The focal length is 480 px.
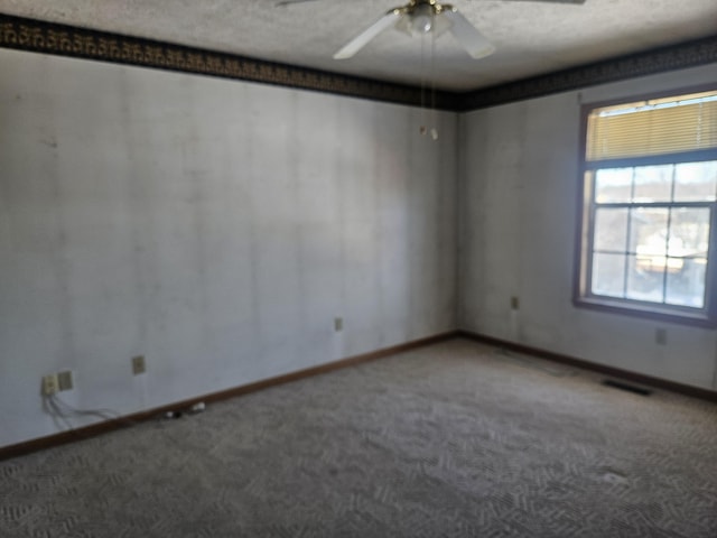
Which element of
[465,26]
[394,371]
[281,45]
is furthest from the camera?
[394,371]

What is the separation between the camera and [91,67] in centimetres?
300

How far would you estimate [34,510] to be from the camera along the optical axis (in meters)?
2.36

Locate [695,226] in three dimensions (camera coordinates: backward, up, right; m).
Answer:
(-3.54, 0.31, 2.50)

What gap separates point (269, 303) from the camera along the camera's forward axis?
391cm

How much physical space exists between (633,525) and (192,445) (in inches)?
95.8

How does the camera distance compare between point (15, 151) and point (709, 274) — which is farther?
point (709, 274)

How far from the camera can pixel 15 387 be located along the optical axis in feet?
9.43

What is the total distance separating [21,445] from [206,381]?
117 centimetres

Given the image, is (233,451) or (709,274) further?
(709,274)

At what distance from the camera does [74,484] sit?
8.45ft

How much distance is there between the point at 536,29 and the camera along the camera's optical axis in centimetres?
310

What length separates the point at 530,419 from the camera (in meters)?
3.26

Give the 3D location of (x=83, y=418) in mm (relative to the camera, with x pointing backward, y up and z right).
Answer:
(-3098, -974, -1791)

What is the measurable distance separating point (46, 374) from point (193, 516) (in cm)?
143

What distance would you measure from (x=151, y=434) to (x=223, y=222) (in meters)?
1.56

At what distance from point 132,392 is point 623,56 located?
14.6 ft

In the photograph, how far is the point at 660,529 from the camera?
7.04 feet

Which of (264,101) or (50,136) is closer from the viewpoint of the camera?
(50,136)

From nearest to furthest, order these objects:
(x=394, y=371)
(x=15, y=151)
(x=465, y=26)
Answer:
1. (x=465, y=26)
2. (x=15, y=151)
3. (x=394, y=371)

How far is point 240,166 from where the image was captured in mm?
3664

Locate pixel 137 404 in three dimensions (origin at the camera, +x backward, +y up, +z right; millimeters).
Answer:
(-3312, -940, -1541)

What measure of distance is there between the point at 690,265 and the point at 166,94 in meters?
4.04
